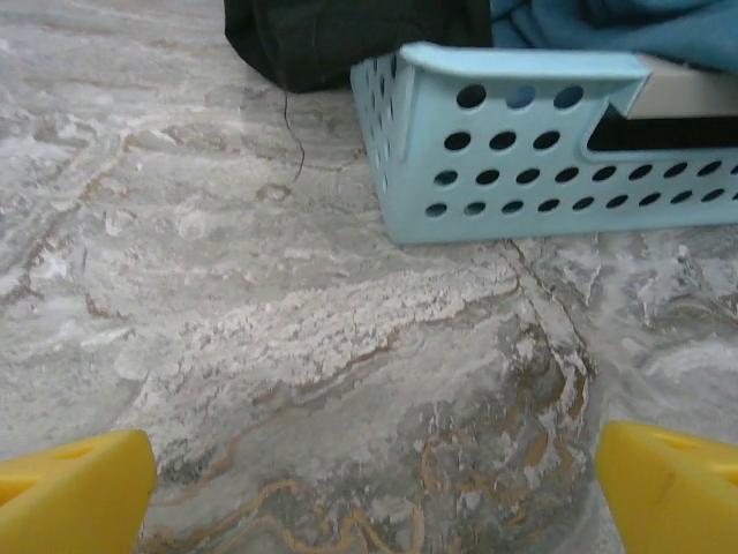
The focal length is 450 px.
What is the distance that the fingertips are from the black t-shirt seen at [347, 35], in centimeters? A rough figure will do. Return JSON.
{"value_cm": 10}
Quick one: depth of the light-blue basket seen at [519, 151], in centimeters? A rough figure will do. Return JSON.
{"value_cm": 14}
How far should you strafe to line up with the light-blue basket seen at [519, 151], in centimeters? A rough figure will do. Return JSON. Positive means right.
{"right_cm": 5}
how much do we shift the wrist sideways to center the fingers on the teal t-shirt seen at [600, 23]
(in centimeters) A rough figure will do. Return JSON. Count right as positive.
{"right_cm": 7}
